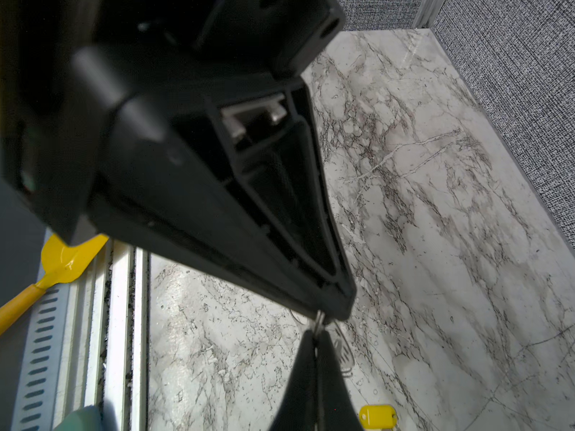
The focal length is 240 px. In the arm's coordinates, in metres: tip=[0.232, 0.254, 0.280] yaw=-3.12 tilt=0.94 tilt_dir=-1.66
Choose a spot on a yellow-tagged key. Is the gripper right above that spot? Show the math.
Yellow-tagged key: at (377, 416)
Where the gripper would land: (286, 337)
Offset right in the picture ≈ 0.119 m
Offset up in the picture ≈ -0.086 m
Picture right, in the arm's axes = (cos(yaw), sin(yaw)) = (cos(-3.12), sin(-3.12)) = (-1.000, -0.022)
Picture up, in the arm's axes = (-sin(yaw), cos(yaw)) = (0.022, -1.000)
Move = offset right · picture right + offset up · picture up = 0.119 · (-1.000, -0.022) + (-0.086) · (0.022, -1.000) = (-0.121, 0.083) m
Target = tip + move = (0.232, 0.254) + (-0.121, 0.083) = (0.111, 0.337) m
Length of the move = √((-0.121)² + 0.083²) = 0.147 m
Lined up (within 0.02 m)? 0.147 ≥ 0.02, so no
